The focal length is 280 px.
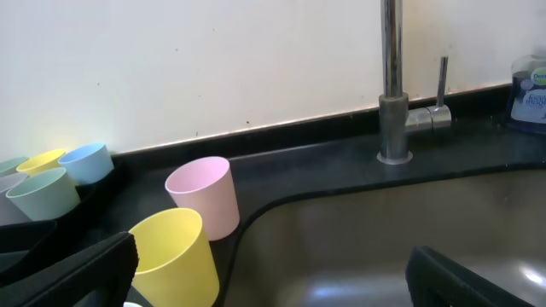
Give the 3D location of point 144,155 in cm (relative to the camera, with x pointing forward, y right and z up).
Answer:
(54.4, -25.2, 0.3)

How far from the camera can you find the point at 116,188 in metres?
0.494

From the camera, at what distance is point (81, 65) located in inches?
20.07

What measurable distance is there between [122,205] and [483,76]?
614 mm

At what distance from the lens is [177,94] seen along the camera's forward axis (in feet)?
1.721

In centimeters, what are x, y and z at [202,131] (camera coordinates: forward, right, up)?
(54.8, -13.9, 4.9)

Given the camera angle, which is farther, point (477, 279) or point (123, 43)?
point (123, 43)

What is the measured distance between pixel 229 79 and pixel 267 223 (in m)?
0.286

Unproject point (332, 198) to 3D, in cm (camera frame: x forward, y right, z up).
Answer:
(31.9, 6.8, -4.7)

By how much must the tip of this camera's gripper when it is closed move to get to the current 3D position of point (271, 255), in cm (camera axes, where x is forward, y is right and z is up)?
(23.0, -0.2, -8.7)

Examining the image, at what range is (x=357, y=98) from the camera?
0.482 m

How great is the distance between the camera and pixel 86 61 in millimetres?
506

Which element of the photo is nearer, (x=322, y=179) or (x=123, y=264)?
(x=123, y=264)

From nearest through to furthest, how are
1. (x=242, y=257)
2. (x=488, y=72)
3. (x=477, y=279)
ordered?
(x=477, y=279) < (x=242, y=257) < (x=488, y=72)

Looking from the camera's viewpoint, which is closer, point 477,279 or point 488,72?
point 477,279

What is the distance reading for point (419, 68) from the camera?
0.451 meters

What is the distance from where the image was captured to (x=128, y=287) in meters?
0.094

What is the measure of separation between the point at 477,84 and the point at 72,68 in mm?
710

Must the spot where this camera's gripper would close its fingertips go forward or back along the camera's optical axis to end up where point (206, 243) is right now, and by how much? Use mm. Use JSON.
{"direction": "forward", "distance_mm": 155}

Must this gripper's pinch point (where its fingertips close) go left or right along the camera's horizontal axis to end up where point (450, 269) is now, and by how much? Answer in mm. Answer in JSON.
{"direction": "right", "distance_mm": 48}

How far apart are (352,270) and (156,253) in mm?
218

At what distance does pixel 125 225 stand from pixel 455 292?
419mm

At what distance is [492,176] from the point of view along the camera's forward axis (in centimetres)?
29.6

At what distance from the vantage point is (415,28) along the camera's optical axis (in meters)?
0.424

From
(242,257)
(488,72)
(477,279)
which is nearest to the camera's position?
(477,279)

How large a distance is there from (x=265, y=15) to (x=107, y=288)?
0.443 metres

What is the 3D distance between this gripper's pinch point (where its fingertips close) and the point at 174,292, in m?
0.173
